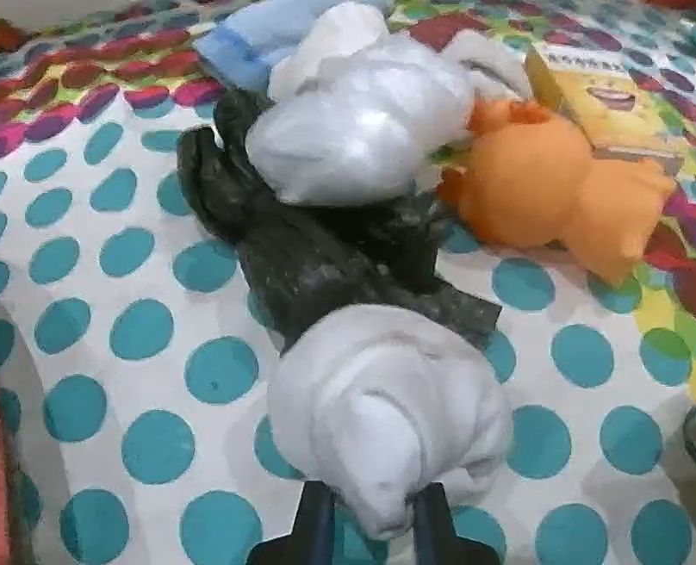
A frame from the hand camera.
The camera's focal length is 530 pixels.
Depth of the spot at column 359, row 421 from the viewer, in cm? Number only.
10.3
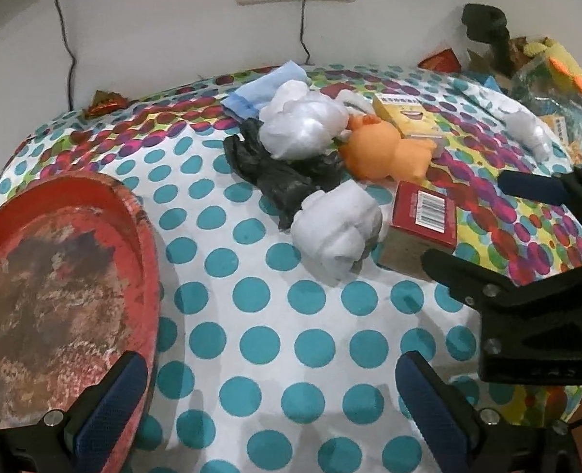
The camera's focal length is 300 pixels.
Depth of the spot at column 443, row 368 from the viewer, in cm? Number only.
15.8
